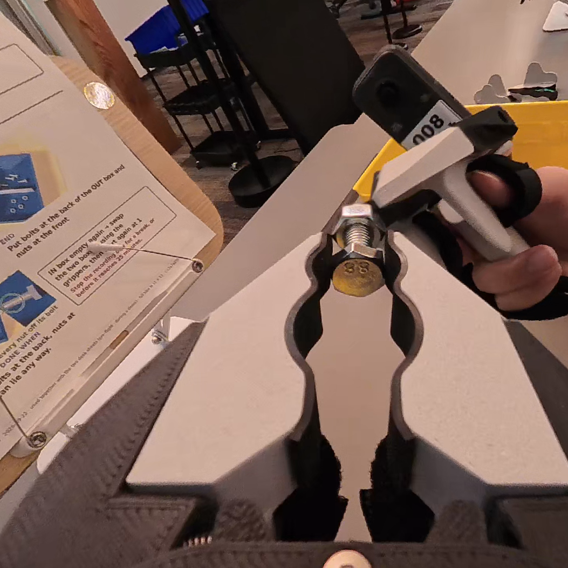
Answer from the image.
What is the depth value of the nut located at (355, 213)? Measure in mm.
144 mm.
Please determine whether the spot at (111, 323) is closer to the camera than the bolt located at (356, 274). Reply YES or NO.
NO.
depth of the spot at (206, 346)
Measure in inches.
3.7 in.
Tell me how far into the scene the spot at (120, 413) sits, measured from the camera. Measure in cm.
8.1 cm.
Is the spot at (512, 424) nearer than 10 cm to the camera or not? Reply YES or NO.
YES.
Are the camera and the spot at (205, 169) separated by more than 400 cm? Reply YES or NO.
NO.
